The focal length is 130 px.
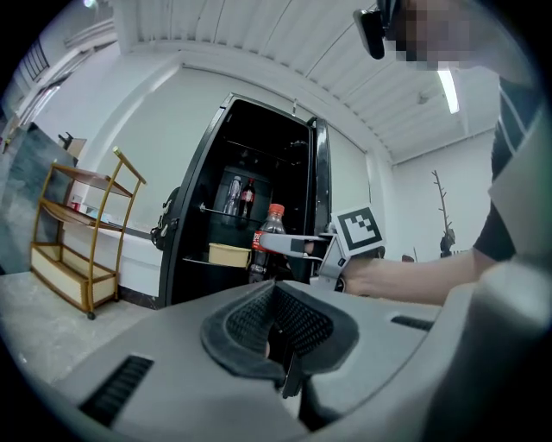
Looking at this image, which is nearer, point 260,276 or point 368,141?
point 260,276

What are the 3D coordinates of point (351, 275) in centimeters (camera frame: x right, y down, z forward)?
(11.3, 8.5, 16.7)

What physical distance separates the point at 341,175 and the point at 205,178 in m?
1.901

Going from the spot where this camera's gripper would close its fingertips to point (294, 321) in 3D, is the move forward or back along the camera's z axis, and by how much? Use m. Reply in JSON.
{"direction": "back", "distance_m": 0.030}

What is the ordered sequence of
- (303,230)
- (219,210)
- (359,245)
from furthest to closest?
(219,210)
(303,230)
(359,245)

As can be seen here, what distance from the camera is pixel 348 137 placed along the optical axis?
80.15 inches

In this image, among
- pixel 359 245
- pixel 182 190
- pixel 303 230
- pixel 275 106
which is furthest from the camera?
pixel 275 106

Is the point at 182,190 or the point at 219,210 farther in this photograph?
the point at 219,210

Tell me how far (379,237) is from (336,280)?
8.4cm

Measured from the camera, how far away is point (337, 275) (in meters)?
0.158

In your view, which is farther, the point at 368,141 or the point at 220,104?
the point at 368,141

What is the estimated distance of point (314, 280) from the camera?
0.183 metres

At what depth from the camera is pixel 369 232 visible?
15.1cm

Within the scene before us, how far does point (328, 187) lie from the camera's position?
36.5 centimetres

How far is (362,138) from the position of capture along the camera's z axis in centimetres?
206.3

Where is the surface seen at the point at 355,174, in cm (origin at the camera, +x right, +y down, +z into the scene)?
(138.2, -75.0, 195.0)

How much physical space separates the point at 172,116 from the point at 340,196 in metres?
2.183

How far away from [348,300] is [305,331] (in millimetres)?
35

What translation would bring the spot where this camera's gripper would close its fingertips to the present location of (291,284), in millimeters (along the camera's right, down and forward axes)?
(5, 0, -12)

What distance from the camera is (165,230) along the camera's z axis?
59.5 centimetres

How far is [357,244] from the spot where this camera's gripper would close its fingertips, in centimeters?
11.0

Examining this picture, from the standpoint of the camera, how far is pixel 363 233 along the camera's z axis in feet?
0.504

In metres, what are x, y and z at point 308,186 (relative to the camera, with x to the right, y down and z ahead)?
(0.109, -0.103, 0.408)

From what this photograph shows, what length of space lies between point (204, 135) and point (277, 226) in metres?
0.337

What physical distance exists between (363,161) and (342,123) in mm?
848

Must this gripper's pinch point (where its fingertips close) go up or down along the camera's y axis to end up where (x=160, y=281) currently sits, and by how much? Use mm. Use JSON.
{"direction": "down", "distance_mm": 91}

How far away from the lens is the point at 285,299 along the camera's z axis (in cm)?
9.2
